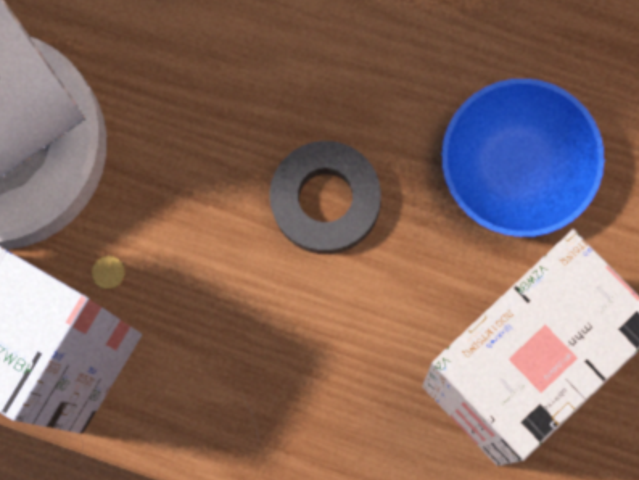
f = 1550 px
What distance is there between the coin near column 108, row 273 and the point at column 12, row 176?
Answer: 87 millimeters.
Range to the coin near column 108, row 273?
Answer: 906 millimeters.
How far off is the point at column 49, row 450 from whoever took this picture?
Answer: 1627 millimeters.
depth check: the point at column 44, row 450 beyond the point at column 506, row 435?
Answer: Yes.
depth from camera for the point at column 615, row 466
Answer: 879 millimeters.
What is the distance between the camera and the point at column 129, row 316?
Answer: 904 millimeters.
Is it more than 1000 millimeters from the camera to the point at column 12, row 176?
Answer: No.
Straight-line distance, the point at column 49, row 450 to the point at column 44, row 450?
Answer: 5 millimeters.
